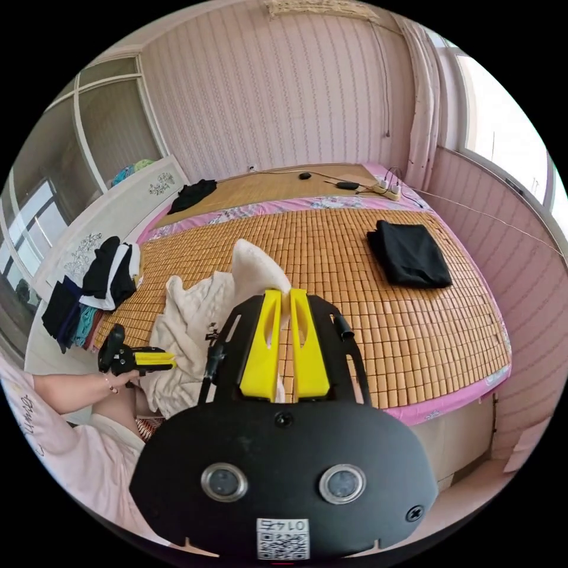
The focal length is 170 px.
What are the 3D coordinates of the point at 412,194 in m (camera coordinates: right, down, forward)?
(0.945, -0.716, 0.909)

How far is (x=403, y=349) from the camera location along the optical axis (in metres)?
0.370

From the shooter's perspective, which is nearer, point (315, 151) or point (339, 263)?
point (339, 263)

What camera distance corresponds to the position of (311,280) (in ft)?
1.853

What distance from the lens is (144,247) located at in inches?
39.84

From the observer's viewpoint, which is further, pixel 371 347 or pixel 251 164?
pixel 251 164

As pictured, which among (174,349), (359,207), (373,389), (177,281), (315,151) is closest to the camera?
(373,389)

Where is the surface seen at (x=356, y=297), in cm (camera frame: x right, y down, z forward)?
(22.1, 2.3, 49.7)

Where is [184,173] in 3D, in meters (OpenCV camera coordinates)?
(-1.291, -1.471, 1.569)

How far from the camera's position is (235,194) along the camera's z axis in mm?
1233

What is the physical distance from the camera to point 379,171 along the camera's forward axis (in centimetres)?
126.7

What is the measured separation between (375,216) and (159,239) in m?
1.458

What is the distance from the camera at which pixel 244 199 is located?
1131mm

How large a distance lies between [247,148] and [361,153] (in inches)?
51.37

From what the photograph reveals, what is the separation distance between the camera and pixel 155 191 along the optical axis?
1246 mm

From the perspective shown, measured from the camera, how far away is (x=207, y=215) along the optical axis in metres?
1.073

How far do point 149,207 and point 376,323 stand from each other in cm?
202.9

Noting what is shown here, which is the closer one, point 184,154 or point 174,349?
point 174,349

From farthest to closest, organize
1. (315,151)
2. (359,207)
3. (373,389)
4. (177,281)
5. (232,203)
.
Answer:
(315,151), (232,203), (359,207), (177,281), (373,389)

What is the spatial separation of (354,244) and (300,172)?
1.194m

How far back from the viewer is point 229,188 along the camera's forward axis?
4.565ft

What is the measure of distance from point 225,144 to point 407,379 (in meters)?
2.352

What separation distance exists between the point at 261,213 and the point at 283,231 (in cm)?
26.4
